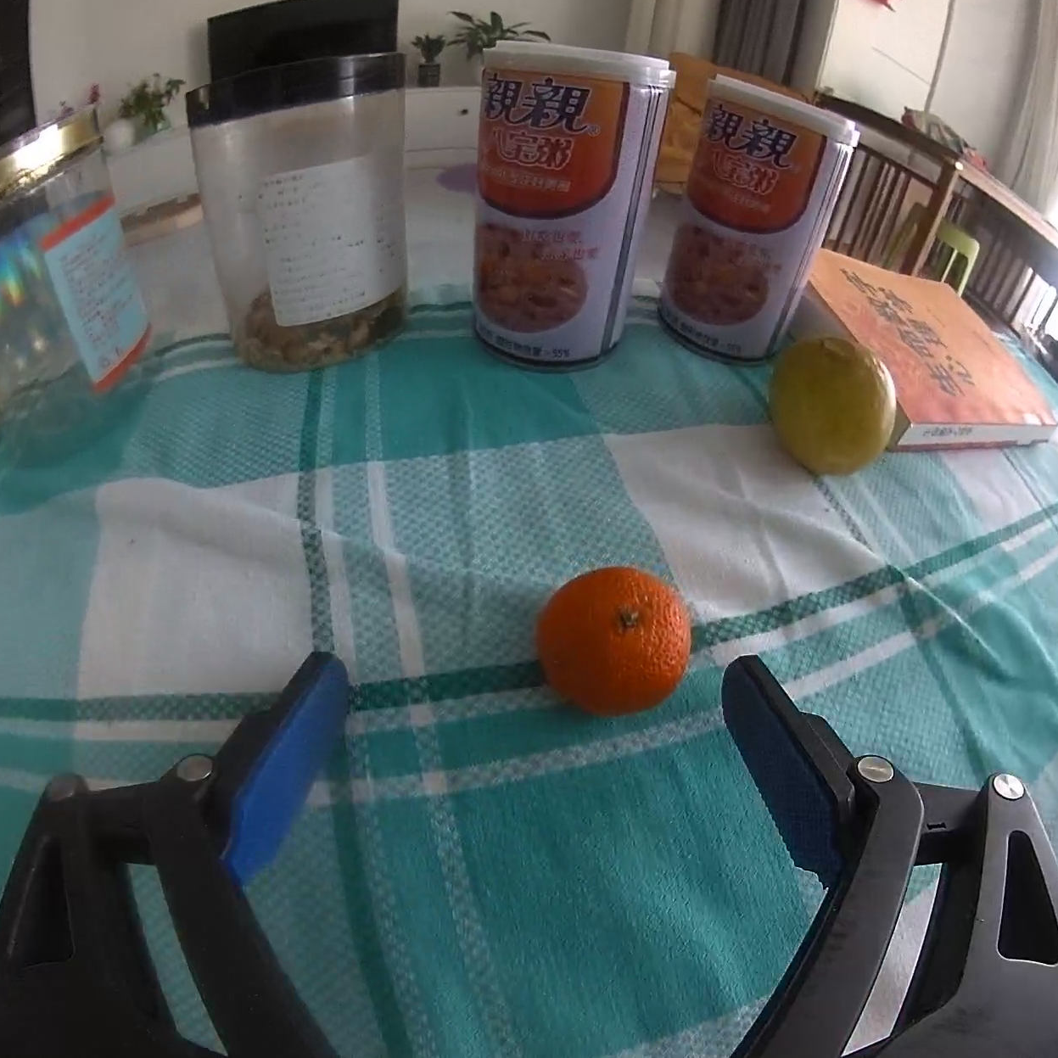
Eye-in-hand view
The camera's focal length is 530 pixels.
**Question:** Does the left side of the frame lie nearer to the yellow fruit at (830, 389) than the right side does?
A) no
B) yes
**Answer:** A)

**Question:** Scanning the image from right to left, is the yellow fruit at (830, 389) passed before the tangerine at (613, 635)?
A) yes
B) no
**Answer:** A)

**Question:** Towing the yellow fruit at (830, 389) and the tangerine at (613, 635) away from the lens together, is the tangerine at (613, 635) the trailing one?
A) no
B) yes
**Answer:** B)

